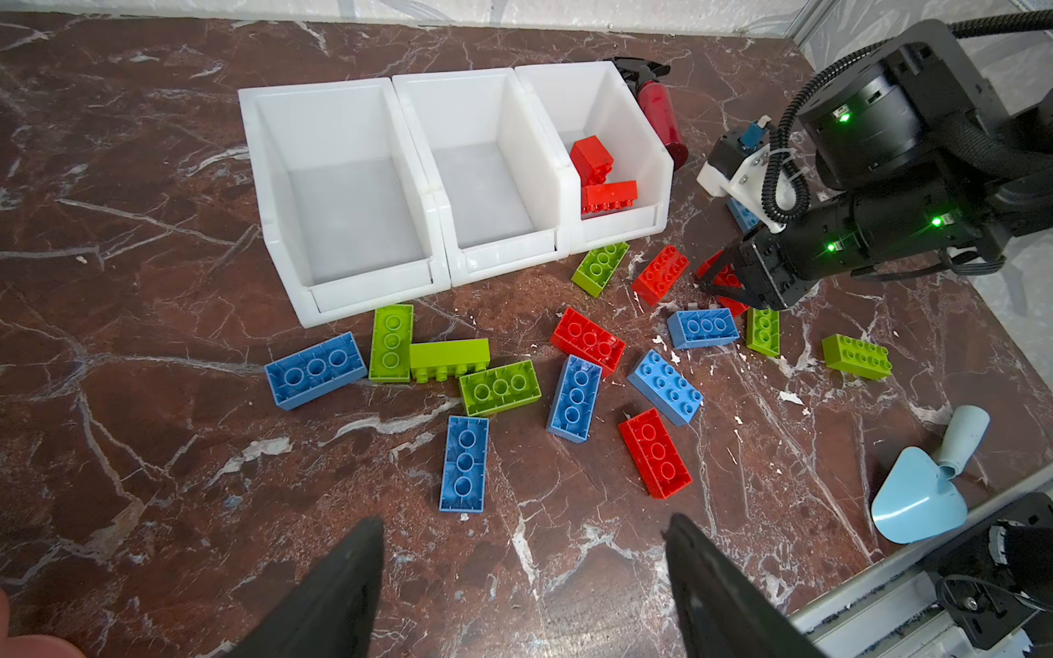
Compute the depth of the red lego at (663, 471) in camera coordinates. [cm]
31.9 cm
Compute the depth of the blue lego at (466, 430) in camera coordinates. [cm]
28.9 cm
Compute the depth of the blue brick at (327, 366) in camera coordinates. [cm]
29.3 cm
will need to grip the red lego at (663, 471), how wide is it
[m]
0.038 m
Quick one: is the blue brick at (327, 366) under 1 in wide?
no
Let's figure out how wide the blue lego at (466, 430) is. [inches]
1.3 in
